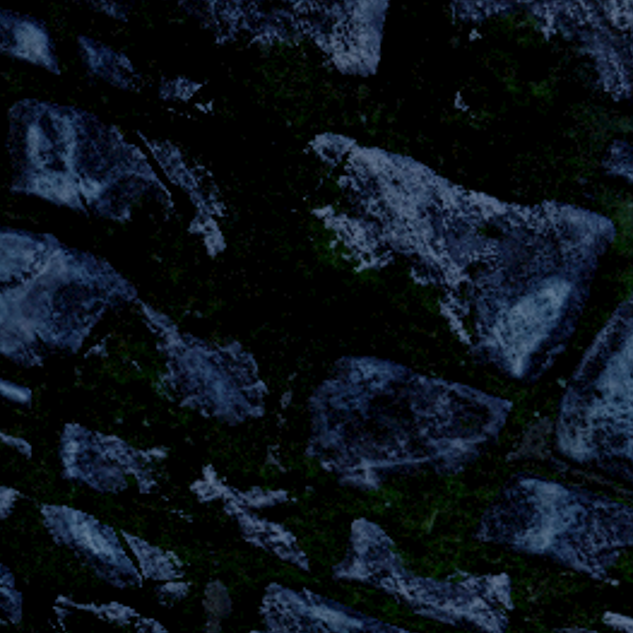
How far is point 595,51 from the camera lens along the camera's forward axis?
1.78m

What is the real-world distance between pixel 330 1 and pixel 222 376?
1.21 meters

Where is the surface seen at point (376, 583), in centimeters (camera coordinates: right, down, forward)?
(23, 95, 275)

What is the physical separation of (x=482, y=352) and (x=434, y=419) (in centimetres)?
29

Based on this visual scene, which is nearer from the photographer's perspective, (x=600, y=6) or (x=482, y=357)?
(x=600, y=6)

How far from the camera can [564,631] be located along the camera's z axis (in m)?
2.54

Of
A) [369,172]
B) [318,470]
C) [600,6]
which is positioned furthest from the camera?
[318,470]

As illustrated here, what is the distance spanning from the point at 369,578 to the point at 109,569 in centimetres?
106

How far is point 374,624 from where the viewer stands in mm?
2834

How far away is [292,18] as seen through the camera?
2038mm

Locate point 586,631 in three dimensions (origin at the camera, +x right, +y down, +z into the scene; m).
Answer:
(0.93, 1.09, 2.51)

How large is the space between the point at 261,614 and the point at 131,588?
1.75ft

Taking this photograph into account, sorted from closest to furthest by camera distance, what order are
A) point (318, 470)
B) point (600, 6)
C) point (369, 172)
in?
1. point (600, 6)
2. point (369, 172)
3. point (318, 470)

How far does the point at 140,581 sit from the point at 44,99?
1802 mm

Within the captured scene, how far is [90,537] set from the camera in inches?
124

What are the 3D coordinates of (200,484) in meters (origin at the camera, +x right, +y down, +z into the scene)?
(-0.37, 0.59, 2.83)

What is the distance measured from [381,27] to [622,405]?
1.24 meters

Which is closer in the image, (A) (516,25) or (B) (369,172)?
(A) (516,25)

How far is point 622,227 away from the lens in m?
1.92

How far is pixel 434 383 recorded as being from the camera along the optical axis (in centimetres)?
233

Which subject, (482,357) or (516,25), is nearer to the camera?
(516,25)

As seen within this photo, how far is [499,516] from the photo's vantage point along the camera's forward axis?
244cm

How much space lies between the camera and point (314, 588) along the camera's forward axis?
9.38 feet
